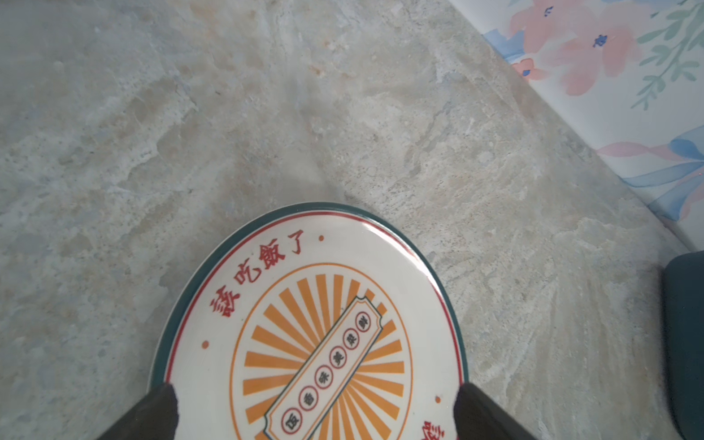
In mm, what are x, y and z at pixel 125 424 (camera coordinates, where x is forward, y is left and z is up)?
(68, 56, -47)

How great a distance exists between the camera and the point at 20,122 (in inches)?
4.89

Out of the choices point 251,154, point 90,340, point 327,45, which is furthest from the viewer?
point 327,45

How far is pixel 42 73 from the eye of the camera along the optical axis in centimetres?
13.4

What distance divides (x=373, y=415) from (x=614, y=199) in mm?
421

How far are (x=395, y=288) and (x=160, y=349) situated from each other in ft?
0.447

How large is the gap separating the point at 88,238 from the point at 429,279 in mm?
192

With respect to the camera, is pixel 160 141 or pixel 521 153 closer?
pixel 160 141

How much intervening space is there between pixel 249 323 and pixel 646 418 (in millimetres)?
408

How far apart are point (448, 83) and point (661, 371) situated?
1.232 ft

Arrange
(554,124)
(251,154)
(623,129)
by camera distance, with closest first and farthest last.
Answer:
1. (251,154)
2. (554,124)
3. (623,129)

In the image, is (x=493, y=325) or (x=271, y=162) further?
(x=493, y=325)

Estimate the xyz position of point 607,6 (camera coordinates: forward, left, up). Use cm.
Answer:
(34.7, -26.3, 20.7)

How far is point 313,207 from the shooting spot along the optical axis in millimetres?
171

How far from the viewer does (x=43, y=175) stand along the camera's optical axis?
0.405ft

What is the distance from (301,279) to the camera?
171 millimetres

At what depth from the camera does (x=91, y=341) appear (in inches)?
4.63

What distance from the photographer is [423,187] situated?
0.812 feet

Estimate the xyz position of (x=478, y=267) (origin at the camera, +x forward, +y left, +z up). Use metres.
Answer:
(0.257, -0.101, -0.036)

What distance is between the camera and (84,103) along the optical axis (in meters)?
0.139

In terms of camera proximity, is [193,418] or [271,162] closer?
[193,418]

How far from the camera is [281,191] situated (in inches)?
7.18

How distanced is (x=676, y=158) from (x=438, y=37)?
37.9 cm
